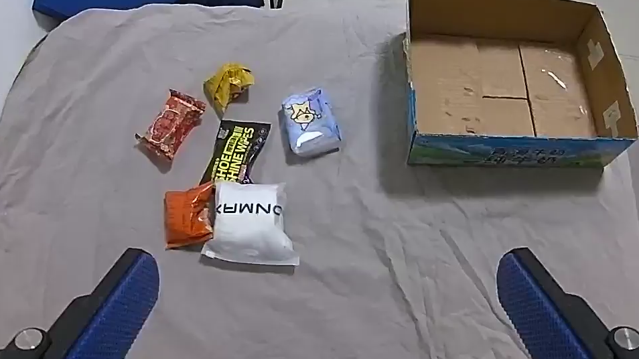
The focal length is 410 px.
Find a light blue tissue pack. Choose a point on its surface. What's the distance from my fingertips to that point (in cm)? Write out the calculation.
Where the fingertips would meet: at (325, 236), depth: about 13.1 cm
Light blue tissue pack: at (309, 123), depth: about 58.0 cm
Forward = object depth - fingertip depth = 58.0 - 13.1 = 44.9 cm
Right of the fingertips: about -2.2 cm
Down from the fingertips: about -4.3 cm
Distance = sqrt(forward^2 + right^2 + down^2) = sqrt(44.9^2 + (-2.2)^2 + (-4.3)^2) = 45.2 cm
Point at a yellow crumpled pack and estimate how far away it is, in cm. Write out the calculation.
Pixel: (228, 84)
Edge pixels: (209, 103), (244, 66)
Size in pixels = sqrt((244 - 209)^2 + (103 - 66)^2) = 51 px
True size: about 8.2 cm
Distance = focal length * true size / size in pixels = 410 * 8.2 / 51 = 65.9 cm
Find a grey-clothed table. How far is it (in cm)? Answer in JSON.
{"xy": [358, 278], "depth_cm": 49.2}
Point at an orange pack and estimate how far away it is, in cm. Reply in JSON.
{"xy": [189, 215], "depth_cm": 51.2}
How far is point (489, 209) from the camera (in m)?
0.524
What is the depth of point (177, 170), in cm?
58.0
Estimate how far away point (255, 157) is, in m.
0.585
